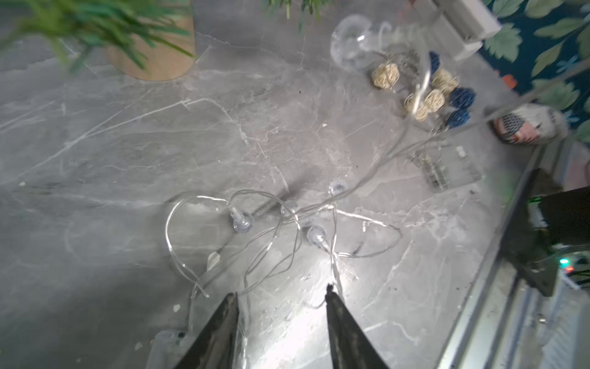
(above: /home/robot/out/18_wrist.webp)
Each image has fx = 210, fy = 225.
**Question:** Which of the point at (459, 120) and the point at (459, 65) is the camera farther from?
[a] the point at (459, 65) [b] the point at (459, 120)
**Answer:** a

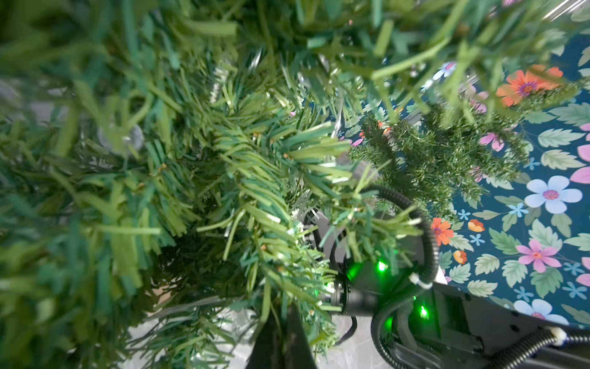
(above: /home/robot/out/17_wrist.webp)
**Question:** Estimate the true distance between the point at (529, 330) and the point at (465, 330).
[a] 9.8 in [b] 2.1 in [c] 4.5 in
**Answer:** b

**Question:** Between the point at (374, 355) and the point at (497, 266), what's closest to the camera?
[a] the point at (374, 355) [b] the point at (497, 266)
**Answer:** a

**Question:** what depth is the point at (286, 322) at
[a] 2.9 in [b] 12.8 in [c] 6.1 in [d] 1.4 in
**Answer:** a

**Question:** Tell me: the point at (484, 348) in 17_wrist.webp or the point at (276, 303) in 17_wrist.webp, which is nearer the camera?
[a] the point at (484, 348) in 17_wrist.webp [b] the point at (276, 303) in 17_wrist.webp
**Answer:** b

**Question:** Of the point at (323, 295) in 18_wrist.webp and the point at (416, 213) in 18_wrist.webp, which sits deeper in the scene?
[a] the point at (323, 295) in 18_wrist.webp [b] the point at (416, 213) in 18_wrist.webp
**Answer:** b

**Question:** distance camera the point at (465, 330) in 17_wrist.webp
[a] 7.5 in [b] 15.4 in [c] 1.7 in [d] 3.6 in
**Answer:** a

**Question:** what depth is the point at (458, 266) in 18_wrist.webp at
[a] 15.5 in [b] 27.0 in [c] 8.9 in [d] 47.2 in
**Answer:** c

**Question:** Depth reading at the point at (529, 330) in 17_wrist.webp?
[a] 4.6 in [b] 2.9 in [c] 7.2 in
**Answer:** c

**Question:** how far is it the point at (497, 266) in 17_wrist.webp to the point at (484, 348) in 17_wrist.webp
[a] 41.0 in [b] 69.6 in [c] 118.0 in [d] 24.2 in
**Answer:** d

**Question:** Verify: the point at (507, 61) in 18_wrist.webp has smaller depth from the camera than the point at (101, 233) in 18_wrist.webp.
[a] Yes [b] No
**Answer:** b

